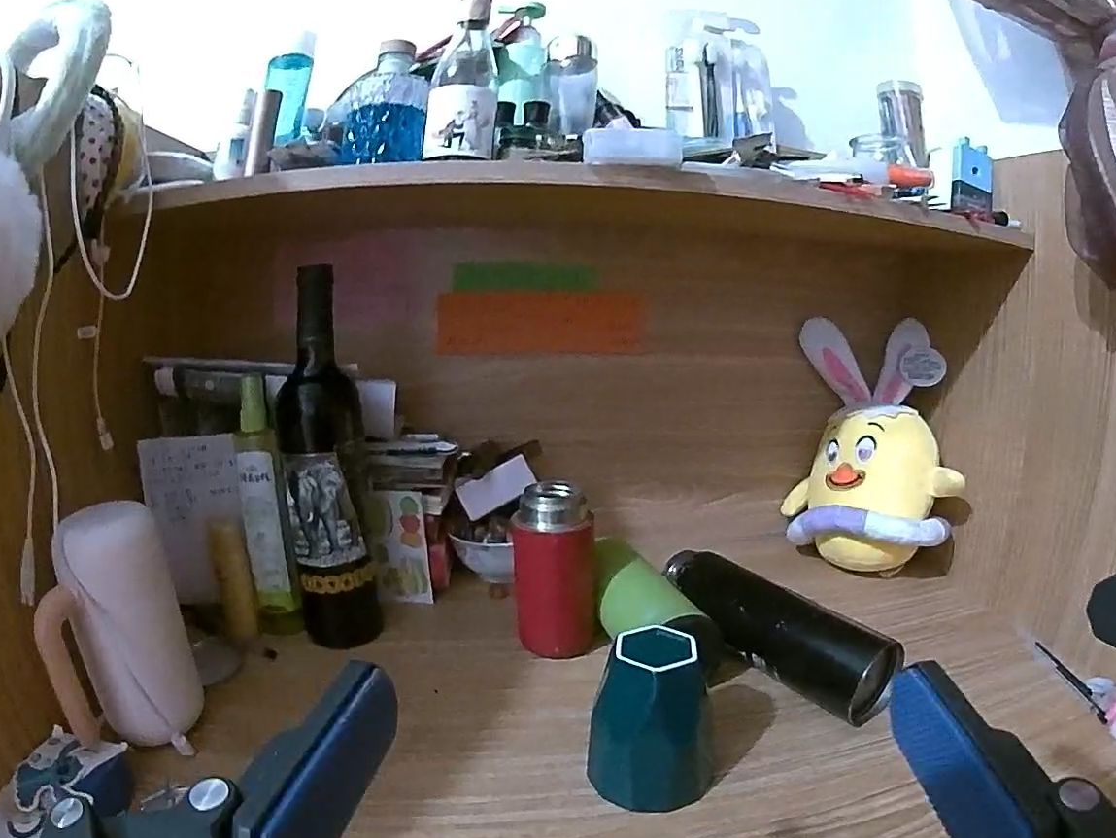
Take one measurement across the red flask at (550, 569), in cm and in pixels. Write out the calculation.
True size ≈ 5.8 cm
Edges: (515, 570), (594, 568)
Size in the image = √((594 - 515)² + (570 - 568)²) = 79 px
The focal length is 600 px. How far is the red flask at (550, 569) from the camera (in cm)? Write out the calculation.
Depth = focal length × true size / size in the image = 600 × 5.8 / 79 = 44.1 cm
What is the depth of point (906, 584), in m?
0.587
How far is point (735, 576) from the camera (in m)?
0.463
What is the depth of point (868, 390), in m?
0.630
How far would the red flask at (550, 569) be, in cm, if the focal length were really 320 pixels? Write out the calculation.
Depth = focal length × true size / size in the image = 320 × 5.8 / 79 = 23.5 cm
